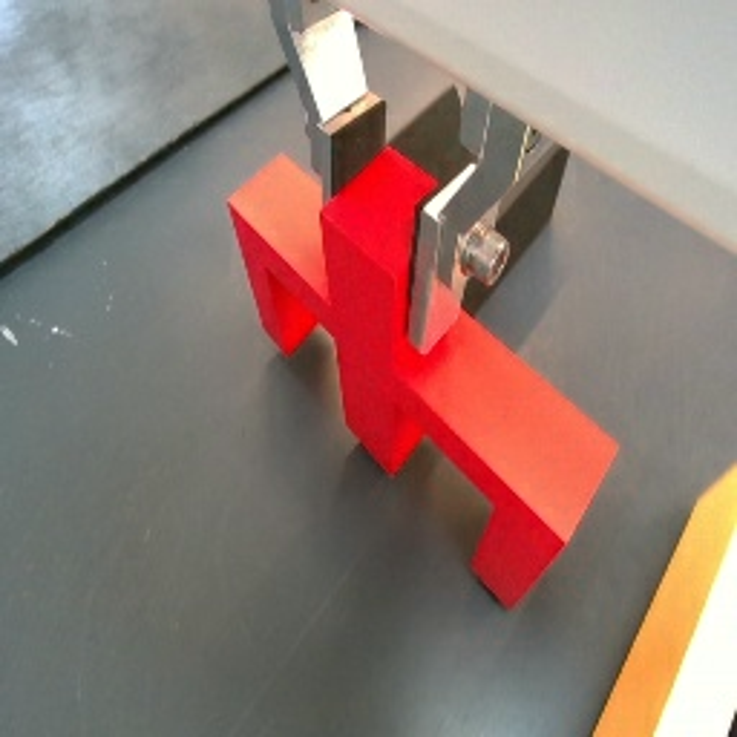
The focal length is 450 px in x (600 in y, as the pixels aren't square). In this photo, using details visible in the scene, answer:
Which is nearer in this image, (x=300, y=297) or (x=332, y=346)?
(x=300, y=297)

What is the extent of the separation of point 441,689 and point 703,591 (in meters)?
0.092

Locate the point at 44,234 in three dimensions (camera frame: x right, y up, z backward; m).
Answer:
(-0.212, 0.069, -0.300)

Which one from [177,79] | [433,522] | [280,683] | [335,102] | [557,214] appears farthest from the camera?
[177,79]

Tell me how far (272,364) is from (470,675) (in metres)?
0.147

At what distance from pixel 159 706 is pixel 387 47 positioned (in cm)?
38.9

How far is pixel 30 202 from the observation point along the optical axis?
0.286 meters

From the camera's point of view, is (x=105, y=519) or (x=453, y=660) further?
(x=105, y=519)

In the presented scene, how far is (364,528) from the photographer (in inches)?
7.97

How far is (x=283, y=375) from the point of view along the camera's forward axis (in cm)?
24.1

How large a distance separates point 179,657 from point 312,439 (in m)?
0.090

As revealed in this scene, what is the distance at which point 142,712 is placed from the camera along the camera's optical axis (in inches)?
6.83

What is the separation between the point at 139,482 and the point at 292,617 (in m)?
0.092

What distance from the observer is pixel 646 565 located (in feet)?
0.622

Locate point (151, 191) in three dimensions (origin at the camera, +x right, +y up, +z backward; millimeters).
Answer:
(-147, 95, -315)

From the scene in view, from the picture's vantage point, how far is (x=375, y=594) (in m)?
0.190

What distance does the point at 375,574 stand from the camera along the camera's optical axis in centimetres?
19.3

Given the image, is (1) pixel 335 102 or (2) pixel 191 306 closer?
(1) pixel 335 102

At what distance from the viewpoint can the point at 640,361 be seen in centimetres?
23.5

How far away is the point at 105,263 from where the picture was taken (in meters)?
0.285

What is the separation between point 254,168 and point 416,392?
0.223m

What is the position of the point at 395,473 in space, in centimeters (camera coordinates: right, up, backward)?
(1.7, -3.6, -21.1)

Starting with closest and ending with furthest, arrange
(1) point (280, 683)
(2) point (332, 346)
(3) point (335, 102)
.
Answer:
(3) point (335, 102)
(1) point (280, 683)
(2) point (332, 346)
